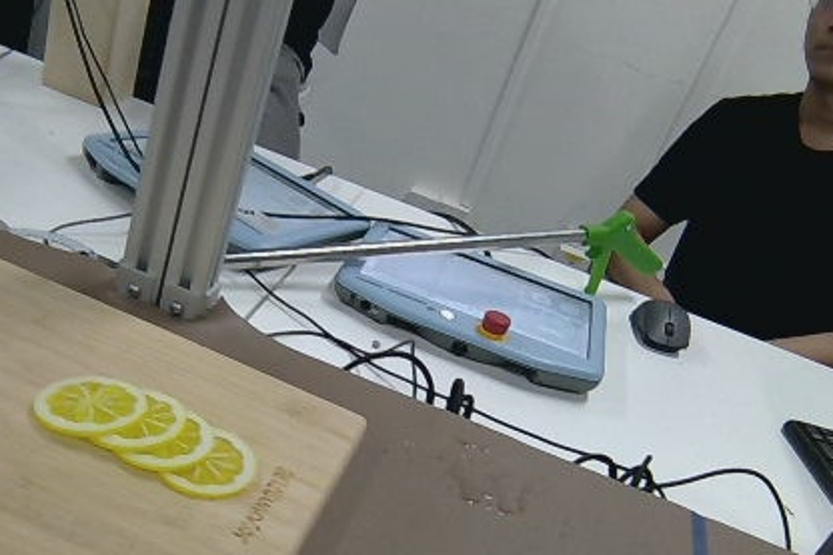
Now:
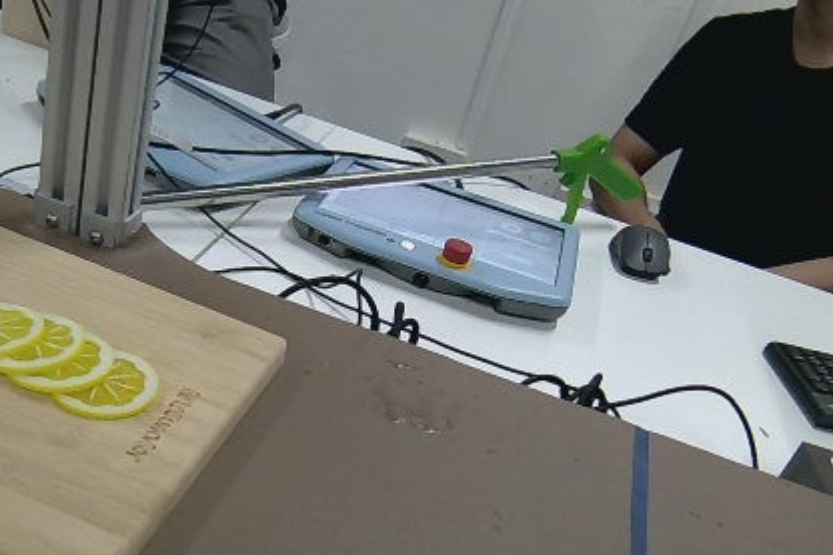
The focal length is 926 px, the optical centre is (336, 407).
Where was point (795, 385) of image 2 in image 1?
[815, 464]
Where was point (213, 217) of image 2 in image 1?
[257, 279]
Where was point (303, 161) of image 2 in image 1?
[342, 226]
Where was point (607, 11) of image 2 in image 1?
[613, 81]
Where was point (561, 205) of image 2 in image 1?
[580, 275]
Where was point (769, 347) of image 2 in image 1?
[788, 425]
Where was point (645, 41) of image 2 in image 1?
[648, 111]
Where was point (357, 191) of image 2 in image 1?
[396, 258]
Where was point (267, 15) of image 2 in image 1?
[295, 75]
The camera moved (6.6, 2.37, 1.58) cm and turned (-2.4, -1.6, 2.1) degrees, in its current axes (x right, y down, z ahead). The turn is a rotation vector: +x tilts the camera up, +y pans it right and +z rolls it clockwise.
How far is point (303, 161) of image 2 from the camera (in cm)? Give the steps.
In image 1: (342, 226)
Lens distortion: small
With the camera's turn undone = (342, 226) rotated by (2.4, 1.6, -2.1) degrees = (361, 185)
Disparity in x = 361 - 303 = 58 px
Pixels from centre = 361 - 336 = 25 px
Depth = (focal length * move right - pixels from centre * move ahead) / disparity = (926 * 6.6 - 25 * 1.58) / 58 = (6111.6 - 39.5) / 58 = 6072.1 / 58 = 104.7 cm
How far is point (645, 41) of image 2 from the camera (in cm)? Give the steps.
In image 1: (648, 111)
Lens distortion: small
With the camera's turn undone = (648, 111) rotated by (2.4, 1.6, -2.1) degrees = (670, 52)
Disparity in x = 670 - 645 = 25 px
Pixels from centre = 670 - 336 = 334 px
Depth = (focal length * move right - pixels from centre * move ahead) / disparity = (926 * 6.6 - 334 * 1.58) / 25 = (6111.6 - 527.72) / 25 = 5583.88 / 25 = 223.4 cm
